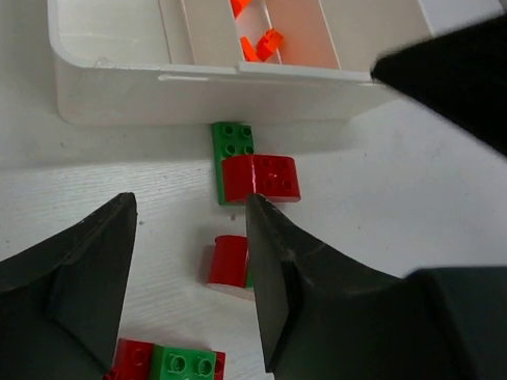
From the camera's perspective, is 'to the left of the red lego seen at (266, 174)' a wrong description of where the green brick seen at (181, 372) is?
no
Does moving the green brick seen at (181, 372) rightward, as the camera sees it, eat into the gap between it and the red lego seen at (266, 174)?
yes
